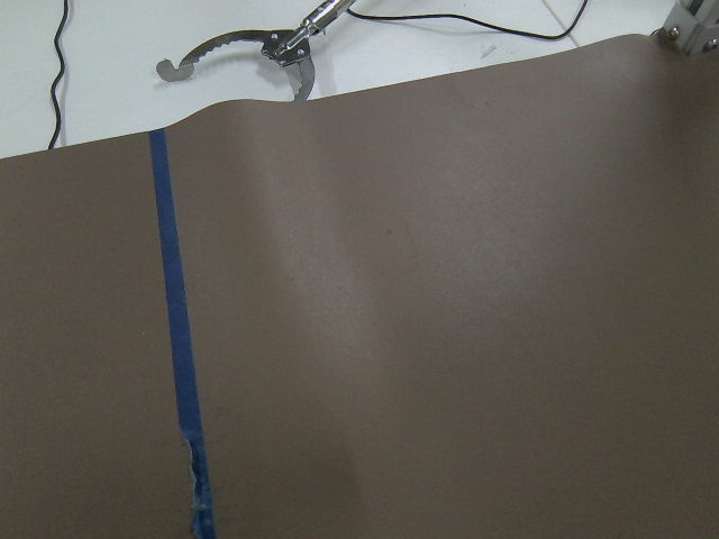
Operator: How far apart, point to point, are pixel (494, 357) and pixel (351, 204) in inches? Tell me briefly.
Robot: About 4.7 inches.
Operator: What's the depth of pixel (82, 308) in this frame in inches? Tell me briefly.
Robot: 10.8 inches.
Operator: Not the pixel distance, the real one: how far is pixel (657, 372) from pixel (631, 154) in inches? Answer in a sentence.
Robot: I'd say 5.7 inches.
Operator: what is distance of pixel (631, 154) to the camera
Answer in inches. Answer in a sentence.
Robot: Pixel (631, 154) sits about 12.9 inches away.
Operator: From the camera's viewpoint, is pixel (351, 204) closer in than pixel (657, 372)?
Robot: Nope.
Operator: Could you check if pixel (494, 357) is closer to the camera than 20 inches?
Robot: Yep.
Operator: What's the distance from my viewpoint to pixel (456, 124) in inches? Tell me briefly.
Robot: Close to 13.4 inches.
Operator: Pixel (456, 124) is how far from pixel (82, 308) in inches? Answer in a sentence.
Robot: They're about 9.8 inches apart.
